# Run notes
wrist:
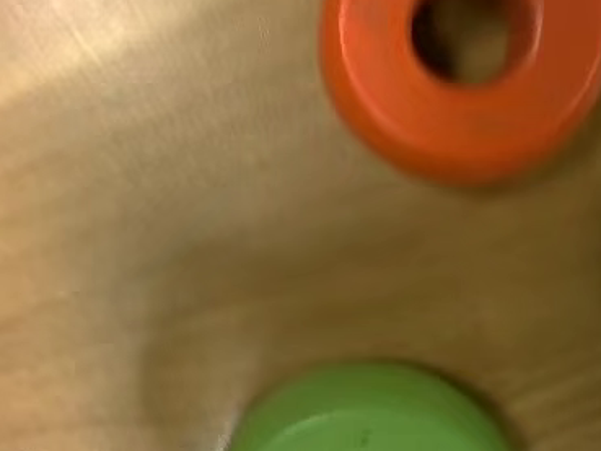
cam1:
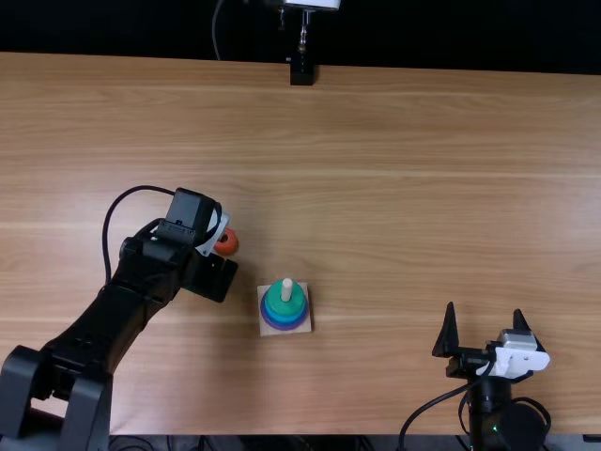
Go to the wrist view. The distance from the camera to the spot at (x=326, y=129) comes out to 11 centimeters.
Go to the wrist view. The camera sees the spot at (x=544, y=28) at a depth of 9 centimeters.
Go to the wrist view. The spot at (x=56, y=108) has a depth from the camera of 11 centimeters.
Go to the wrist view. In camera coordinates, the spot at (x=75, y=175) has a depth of 12 centimeters.
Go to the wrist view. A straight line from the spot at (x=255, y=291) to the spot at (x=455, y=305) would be 4 centimeters long.
